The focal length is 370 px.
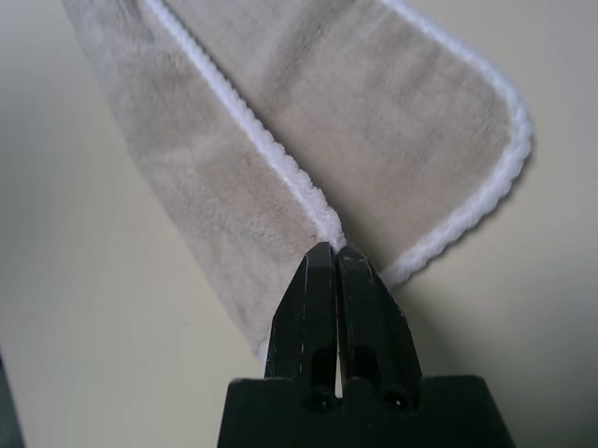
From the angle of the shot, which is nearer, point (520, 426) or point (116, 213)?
point (520, 426)

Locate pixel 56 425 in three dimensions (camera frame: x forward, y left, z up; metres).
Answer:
(0.181, 0.118, -0.100)

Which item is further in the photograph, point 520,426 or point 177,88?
point 177,88

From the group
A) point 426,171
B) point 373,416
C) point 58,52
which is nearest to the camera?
point 373,416

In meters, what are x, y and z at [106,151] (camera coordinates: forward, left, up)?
(0.228, 0.117, 0.045)

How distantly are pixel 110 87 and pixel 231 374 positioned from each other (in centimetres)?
19.0

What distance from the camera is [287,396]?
65mm

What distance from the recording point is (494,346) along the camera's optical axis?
0.150 metres

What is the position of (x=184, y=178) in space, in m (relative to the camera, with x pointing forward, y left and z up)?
(0.188, 0.056, 0.023)

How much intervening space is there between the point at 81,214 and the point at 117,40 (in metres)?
0.116

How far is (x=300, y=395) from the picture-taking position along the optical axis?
6.5cm

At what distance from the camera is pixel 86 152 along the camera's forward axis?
23.1 centimetres

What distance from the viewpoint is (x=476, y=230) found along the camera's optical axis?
0.165 m

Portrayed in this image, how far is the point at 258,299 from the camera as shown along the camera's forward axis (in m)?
0.161

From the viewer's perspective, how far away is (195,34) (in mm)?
236

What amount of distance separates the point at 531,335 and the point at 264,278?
112 mm

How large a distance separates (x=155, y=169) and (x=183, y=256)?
51mm

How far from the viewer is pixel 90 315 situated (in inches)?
7.70

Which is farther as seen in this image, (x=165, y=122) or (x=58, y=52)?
(x=58, y=52)

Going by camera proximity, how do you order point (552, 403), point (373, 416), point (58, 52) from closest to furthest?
point (373, 416) → point (552, 403) → point (58, 52)

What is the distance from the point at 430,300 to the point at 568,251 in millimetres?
61

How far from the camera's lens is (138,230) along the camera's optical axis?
0.204 meters

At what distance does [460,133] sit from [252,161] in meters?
0.102
